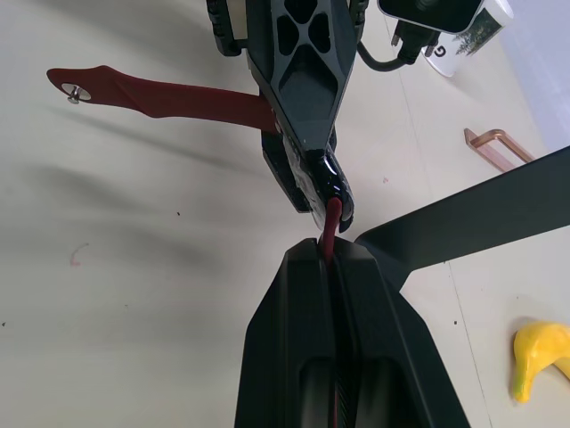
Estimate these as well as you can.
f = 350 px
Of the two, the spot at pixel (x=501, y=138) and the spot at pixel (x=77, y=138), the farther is the spot at pixel (x=501, y=138).
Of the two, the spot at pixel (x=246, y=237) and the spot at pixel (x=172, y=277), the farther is the spot at pixel (x=246, y=237).
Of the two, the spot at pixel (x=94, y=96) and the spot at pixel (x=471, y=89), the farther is the spot at pixel (x=471, y=89).
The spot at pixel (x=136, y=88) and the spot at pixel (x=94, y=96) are 2 cm apart.
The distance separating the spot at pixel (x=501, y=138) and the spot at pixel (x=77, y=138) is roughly 45 cm.
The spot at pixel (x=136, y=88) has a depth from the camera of 11 cm.
